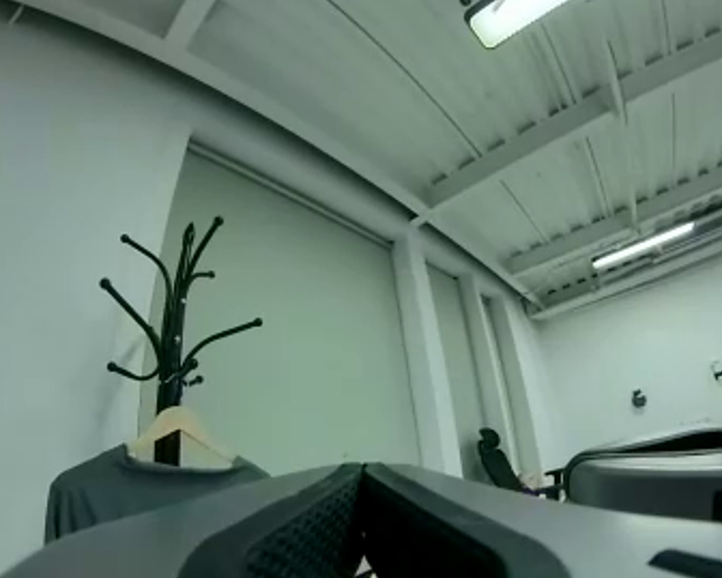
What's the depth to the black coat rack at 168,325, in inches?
26.3 inches.
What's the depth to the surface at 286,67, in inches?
57.2 inches.
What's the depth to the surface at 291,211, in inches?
70.6 inches.
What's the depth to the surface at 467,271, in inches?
121.5 inches.
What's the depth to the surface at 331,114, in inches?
68.8 inches.
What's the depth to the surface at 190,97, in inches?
51.4 inches.
